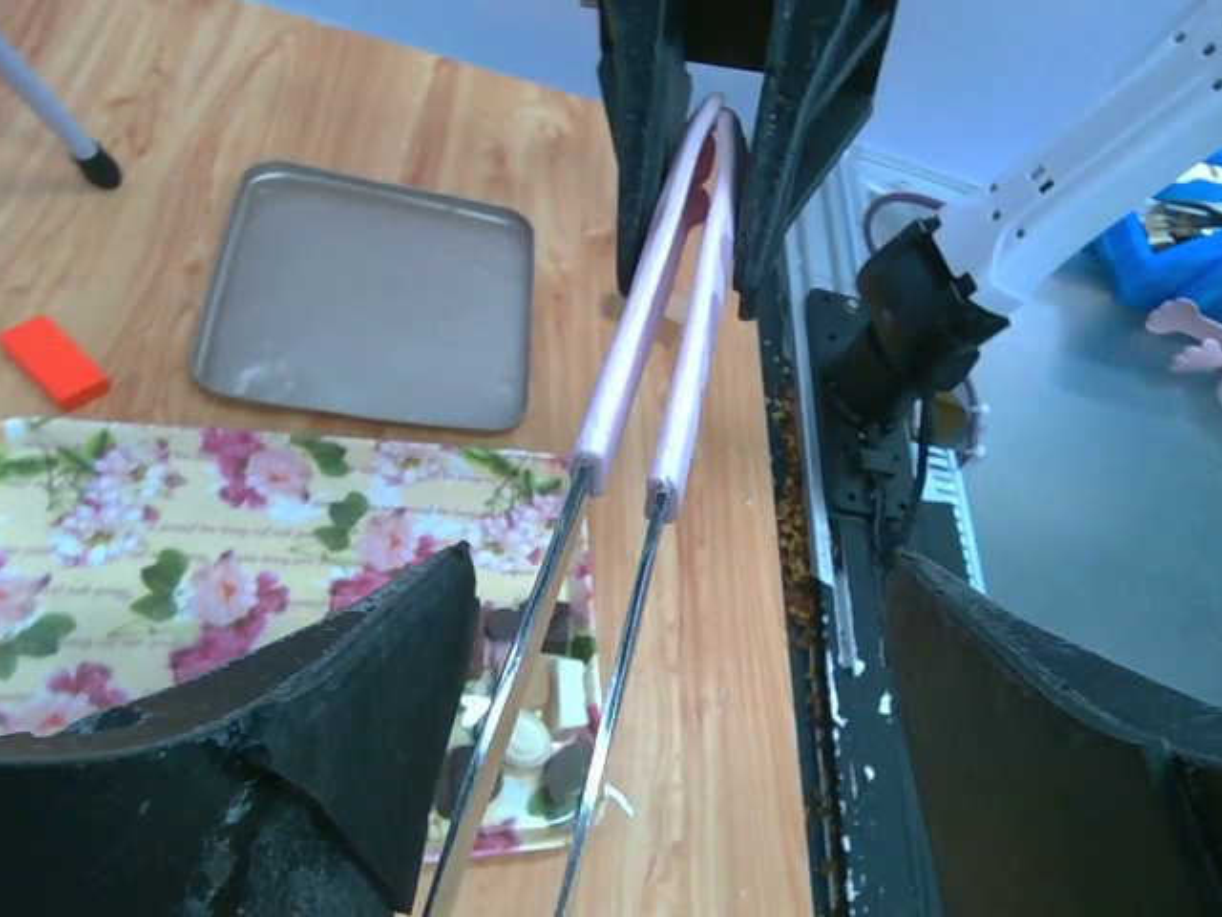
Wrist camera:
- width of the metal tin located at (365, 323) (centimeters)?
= 18.6
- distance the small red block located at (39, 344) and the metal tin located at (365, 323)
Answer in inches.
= 6.4
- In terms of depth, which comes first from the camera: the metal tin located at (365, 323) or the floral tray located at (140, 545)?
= floral tray
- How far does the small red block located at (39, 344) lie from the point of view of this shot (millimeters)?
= 415
